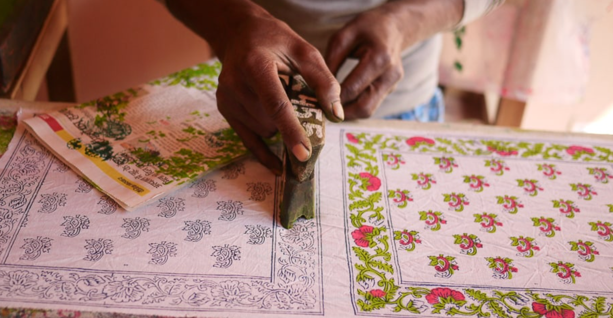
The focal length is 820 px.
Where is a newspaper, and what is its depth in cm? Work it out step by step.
Pixel: (144, 136)
Endpoints: (52, 150), (227, 123)
Size in the image = √((227 − 52)² + (150 − 123)²) = 177 px
Actual size ≈ 21.1 cm
Depth = focal length × actual size / size in the image = 820 × 21.1 / 177 = 97.8 cm
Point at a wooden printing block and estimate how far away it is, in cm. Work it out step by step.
Pixel: (292, 164)
Endpoints: (290, 227), (303, 80)
Size in the image = √((303 − 290)² + (227 − 80)²) = 148 px
Actual size ≈ 15.6 cm
Depth = focal length × actual size / size in the image = 820 × 15.6 / 148 = 86.4 cm
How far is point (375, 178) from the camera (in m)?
0.953
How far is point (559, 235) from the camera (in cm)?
88.9
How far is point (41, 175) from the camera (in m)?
0.908
